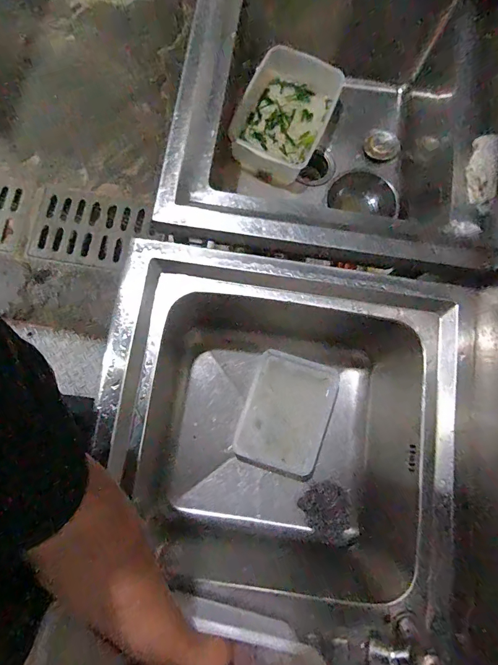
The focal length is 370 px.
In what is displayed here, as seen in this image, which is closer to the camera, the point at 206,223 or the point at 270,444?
the point at 206,223

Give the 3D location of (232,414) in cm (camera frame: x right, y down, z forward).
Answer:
(-3.7, 18.4, 82.9)

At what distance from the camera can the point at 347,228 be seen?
60.3 cm

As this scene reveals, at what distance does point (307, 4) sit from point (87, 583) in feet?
3.733

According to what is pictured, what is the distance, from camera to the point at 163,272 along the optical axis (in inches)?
24.60

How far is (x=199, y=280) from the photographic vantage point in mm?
634

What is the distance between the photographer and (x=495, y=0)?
735 millimetres

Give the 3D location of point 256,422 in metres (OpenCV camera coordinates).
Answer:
(0.014, 0.187, 0.772)

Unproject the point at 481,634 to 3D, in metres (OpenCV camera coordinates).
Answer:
(0.301, 0.391, 0.490)

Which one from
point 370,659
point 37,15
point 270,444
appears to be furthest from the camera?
point 270,444

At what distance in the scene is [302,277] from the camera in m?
0.633

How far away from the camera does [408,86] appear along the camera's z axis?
0.876 metres

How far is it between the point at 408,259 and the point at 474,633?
519mm

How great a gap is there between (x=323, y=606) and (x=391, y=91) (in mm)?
1060

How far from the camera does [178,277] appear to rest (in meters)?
0.629

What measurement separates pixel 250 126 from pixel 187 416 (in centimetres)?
67.6

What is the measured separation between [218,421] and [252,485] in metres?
0.154

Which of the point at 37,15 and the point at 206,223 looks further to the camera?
the point at 206,223

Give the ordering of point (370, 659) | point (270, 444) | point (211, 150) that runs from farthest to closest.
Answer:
point (270, 444)
point (211, 150)
point (370, 659)

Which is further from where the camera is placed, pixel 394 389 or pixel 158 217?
pixel 394 389

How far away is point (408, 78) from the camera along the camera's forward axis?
866 mm

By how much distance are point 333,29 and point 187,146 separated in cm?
48.4

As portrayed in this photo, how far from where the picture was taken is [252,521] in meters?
0.766
